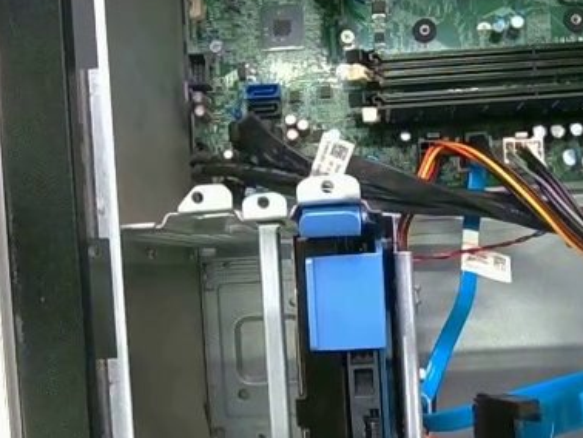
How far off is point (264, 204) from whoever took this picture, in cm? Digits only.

17.3

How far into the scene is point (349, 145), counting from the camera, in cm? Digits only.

23.5

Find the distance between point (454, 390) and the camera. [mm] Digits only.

312

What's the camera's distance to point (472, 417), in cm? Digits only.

20.7

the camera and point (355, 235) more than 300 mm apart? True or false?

false

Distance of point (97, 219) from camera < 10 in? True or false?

true

